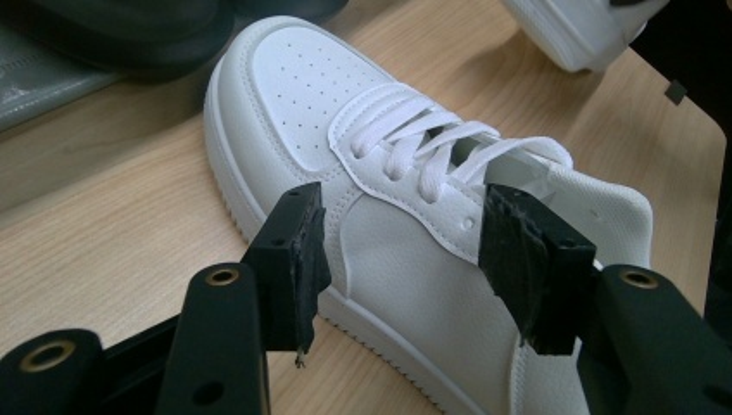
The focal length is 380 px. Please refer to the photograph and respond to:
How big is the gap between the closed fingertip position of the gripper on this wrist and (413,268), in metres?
0.036

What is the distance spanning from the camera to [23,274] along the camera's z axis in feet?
0.477

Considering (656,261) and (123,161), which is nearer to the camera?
(123,161)

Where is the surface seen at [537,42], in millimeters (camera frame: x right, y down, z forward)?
(121, -117, 264)

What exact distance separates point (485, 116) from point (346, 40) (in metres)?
0.121

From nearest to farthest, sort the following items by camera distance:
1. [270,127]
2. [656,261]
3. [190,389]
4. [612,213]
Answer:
[190,389]
[612,213]
[270,127]
[656,261]

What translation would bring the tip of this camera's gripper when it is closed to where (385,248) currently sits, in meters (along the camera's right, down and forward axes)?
(-0.002, 0.013, 0.031)

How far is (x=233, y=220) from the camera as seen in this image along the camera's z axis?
0.181 meters

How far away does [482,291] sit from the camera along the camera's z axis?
0.110 m

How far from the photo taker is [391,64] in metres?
0.278

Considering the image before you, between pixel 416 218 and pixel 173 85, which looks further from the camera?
pixel 173 85

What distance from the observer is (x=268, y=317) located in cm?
7.5

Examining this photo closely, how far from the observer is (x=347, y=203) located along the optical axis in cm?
14.4

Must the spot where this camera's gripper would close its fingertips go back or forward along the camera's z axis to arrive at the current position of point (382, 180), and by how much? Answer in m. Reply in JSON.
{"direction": "forward", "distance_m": 0.030}

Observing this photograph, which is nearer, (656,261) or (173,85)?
(173,85)

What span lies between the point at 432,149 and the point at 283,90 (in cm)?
7.0

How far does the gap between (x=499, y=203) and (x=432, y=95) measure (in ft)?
0.660

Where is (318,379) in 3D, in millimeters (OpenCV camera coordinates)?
(-21, 77, 167)

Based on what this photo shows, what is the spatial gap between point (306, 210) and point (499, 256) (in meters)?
0.050

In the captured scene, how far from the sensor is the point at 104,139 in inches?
7.05

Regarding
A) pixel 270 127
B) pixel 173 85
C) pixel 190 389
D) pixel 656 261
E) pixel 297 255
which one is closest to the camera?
pixel 190 389

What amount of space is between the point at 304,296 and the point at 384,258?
65 mm

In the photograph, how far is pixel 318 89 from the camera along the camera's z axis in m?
0.163

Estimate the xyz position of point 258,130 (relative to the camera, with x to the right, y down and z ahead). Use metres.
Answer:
(-0.045, -0.032, 0.156)

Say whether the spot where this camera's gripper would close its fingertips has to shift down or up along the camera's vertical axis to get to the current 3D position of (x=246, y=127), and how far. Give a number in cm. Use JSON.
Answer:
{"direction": "up", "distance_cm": 3.6}

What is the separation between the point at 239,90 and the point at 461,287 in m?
0.121

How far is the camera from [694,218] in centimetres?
33.5
